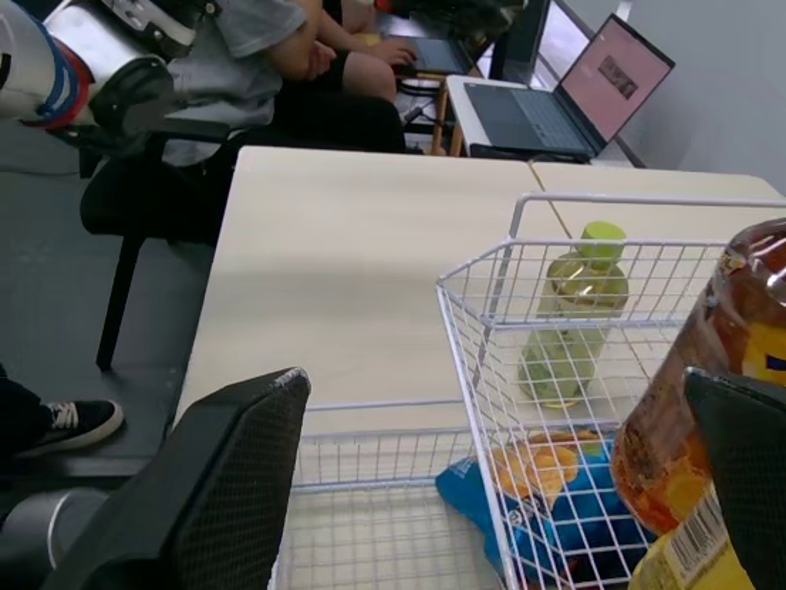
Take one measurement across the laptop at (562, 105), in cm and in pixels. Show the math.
Real size ≈ 36.1 cm
Opposite edges: (491, 140), (665, 56)
Size in pixels = √((665 - 491)² + (140 - 56)²) = 193 px
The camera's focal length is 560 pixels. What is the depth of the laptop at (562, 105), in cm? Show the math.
Depth = focal length × real size / size in pixels = 560 × 36.1 / 193 = 104.7 cm
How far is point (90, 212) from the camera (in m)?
1.102
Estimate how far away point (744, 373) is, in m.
0.161
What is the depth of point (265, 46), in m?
1.025
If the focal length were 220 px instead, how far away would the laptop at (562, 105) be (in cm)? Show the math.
Depth = focal length × real size / size in pixels = 220 × 36.1 / 193 = 41.2 cm
